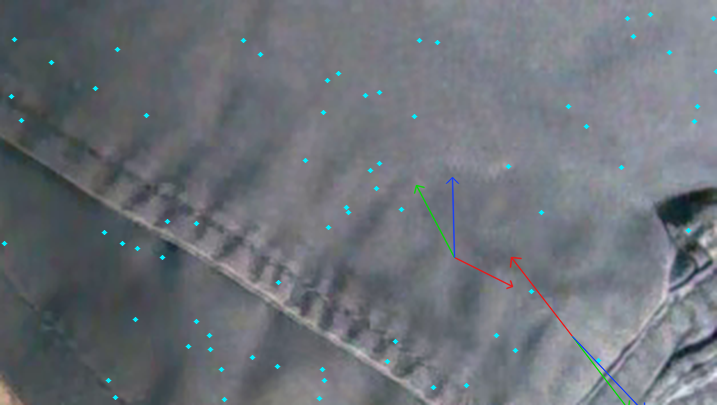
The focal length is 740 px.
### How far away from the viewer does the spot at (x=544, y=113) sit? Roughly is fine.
about 157mm

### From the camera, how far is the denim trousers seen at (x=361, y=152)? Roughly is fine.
about 144mm

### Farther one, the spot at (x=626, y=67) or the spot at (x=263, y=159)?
the spot at (x=626, y=67)

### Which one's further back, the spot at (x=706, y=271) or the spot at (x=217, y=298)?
the spot at (x=706, y=271)

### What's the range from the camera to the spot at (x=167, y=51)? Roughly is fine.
about 130mm

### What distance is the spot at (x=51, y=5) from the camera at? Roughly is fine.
about 124mm

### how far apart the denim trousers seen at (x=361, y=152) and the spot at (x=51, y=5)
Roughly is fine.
about 62mm

